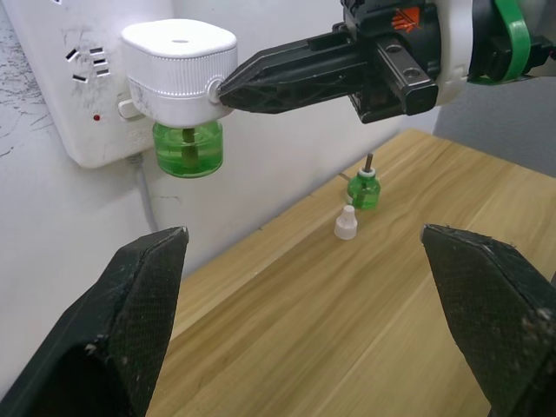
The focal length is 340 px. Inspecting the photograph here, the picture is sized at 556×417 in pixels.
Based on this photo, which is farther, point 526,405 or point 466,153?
point 466,153

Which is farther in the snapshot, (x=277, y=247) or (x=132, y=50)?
(x=277, y=247)

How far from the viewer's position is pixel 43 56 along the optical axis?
0.17 meters

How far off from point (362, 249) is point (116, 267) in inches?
15.20

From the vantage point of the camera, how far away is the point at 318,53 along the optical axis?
0.16 metres

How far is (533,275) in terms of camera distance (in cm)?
6.8

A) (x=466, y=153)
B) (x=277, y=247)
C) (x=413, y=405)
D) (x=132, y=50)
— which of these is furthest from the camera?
(x=466, y=153)

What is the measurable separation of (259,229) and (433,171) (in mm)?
311

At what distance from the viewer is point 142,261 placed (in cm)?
7.3

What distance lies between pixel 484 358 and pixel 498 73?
132 millimetres

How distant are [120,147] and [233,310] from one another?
216 millimetres

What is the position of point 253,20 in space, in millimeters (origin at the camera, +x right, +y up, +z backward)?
(-21, 157, -288)

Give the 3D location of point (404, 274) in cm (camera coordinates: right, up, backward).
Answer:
(14.8, -8.0, -39.8)

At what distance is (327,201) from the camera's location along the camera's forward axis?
1.634 ft

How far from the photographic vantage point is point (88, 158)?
21.6 cm

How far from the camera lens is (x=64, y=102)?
190mm

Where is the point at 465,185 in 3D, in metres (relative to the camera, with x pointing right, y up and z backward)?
(0.292, 0.032, -0.529)

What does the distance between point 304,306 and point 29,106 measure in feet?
0.97

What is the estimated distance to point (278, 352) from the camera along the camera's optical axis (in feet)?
1.08

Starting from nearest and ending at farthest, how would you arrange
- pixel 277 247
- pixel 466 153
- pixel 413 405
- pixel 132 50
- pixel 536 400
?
pixel 536 400, pixel 132 50, pixel 413 405, pixel 277 247, pixel 466 153

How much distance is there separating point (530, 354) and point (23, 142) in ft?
0.84

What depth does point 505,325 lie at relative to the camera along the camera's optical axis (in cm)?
6.7

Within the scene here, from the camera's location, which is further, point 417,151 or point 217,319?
point 417,151
